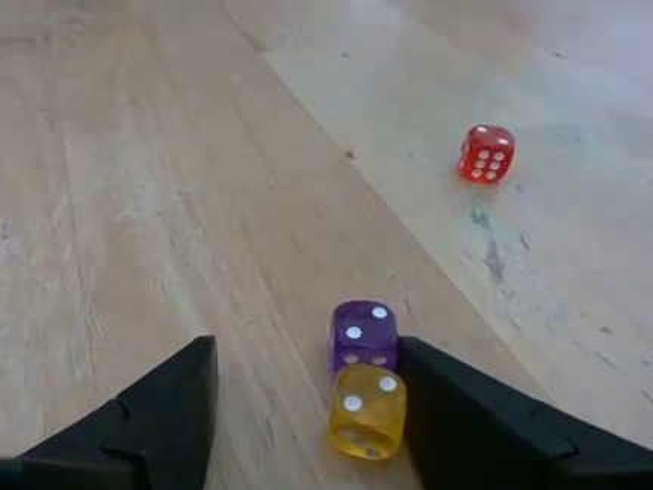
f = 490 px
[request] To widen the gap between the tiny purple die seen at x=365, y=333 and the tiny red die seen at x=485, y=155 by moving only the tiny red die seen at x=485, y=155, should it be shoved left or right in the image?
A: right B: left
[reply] A
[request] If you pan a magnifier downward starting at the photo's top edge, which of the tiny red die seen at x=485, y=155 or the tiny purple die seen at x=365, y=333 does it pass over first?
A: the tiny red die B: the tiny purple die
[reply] A
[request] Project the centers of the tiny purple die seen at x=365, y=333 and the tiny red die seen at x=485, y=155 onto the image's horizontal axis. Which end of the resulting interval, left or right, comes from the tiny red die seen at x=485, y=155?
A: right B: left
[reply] A
